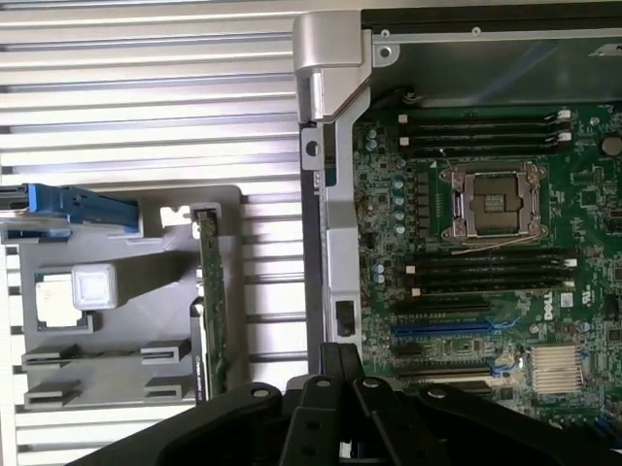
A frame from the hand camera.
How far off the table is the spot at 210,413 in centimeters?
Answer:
around 28.1 centimetres
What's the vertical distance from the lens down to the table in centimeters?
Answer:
around 37.7 centimetres
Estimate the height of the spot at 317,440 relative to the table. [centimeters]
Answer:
around 29.5 centimetres
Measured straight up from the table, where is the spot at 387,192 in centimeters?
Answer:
around 2.1 centimetres
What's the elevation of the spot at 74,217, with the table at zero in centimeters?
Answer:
around 13.1 centimetres
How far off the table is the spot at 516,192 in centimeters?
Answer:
around 2.3 centimetres
